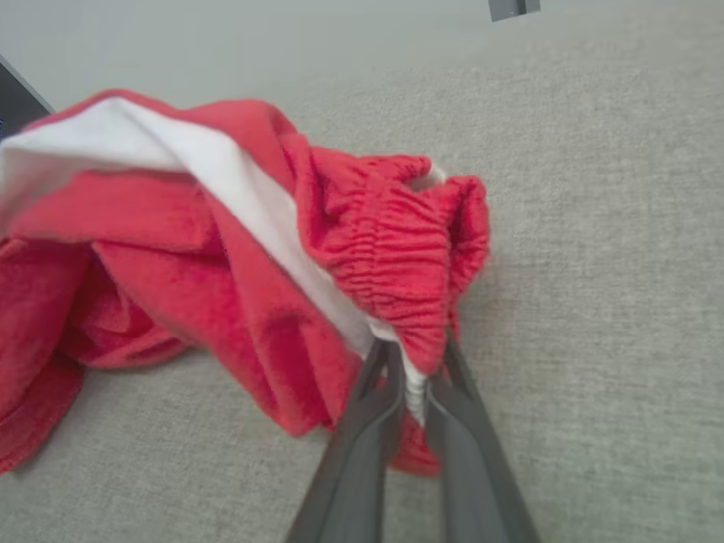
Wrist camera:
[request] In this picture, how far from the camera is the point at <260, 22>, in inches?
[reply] 27.6
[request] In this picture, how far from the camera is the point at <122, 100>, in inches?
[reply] 4.2
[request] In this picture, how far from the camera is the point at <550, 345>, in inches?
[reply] 4.0
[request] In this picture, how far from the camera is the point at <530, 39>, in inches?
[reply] 9.1
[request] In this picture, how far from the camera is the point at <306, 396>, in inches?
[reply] 4.0
